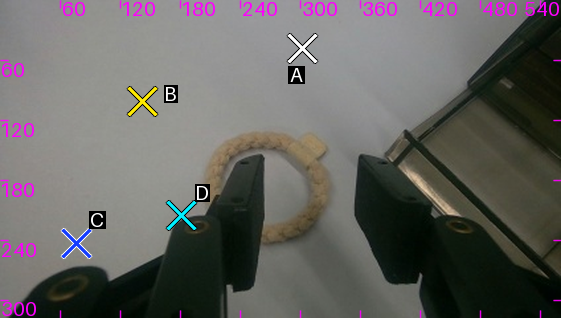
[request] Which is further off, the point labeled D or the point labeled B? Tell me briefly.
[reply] I think the point labeled B.
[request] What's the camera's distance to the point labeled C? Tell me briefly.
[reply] The point labeled C sits about 131 mm away.
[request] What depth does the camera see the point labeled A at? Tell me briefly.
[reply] Approximately 170 mm.
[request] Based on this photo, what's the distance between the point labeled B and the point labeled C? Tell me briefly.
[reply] It's about 78 mm.
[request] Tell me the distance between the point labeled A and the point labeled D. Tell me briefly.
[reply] Estimated: 115 mm.
